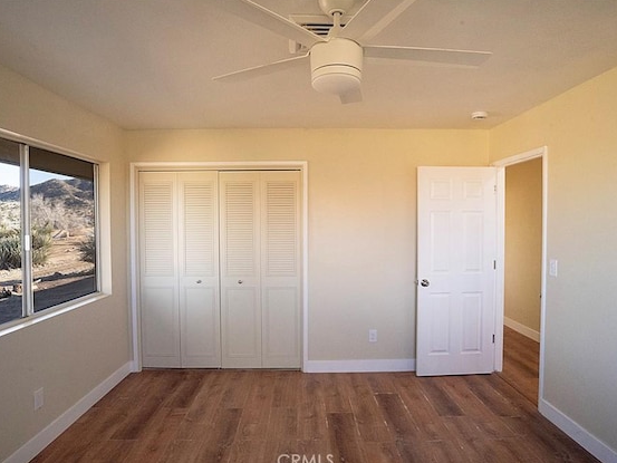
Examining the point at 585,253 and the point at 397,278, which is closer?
the point at 585,253

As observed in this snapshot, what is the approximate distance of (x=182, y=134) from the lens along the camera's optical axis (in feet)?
10.5

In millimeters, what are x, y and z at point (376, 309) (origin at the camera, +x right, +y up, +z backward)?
(677, -780, -3226)

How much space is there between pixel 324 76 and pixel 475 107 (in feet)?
6.23

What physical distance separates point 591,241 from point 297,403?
7.88ft

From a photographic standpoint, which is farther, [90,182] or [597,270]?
[90,182]

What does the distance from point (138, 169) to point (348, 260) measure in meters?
2.30

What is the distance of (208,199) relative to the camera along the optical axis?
10.6 feet

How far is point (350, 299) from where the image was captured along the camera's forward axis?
127 inches

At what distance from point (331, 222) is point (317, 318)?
0.97 meters

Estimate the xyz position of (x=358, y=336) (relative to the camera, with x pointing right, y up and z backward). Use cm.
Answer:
(50, -105, -322)

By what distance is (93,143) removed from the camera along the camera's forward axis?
269cm

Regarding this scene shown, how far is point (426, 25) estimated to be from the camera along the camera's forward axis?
4.94ft

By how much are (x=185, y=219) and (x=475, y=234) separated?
285 cm

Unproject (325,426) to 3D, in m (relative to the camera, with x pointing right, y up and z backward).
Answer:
(0.12, -1.41, -2.34)

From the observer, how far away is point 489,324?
3157mm

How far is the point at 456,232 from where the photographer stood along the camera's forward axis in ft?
10.2

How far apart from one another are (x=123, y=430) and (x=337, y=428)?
153 centimetres

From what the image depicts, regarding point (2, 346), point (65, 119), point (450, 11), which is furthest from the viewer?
point (65, 119)

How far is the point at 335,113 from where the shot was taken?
2739mm

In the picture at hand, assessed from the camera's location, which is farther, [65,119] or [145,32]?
[65,119]

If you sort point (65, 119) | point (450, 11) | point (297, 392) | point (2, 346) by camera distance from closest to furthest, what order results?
point (450, 11)
point (2, 346)
point (65, 119)
point (297, 392)

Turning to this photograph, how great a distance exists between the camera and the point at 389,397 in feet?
8.96
